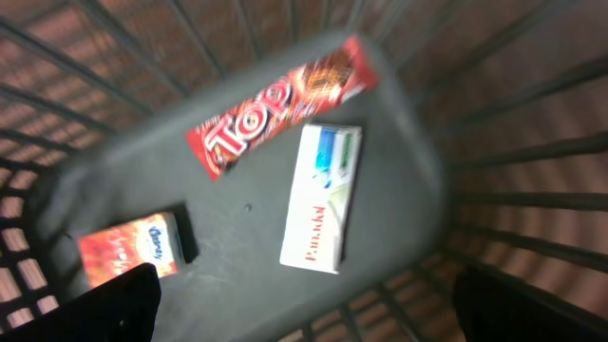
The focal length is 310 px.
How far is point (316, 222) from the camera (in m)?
0.262
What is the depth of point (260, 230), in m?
0.284
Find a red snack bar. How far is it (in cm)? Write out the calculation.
Location: (321, 84)
Endpoints: (198, 157), (365, 58)
Span in pixels = sqrt((365 - 198)^2 + (157 - 58)^2) = 194 px
True span ≈ 17.5 cm
Distance from the camera = focal length * true span / span in pixels = 310 * 17.5 / 194 = 28.0 cm
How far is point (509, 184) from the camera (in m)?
0.215
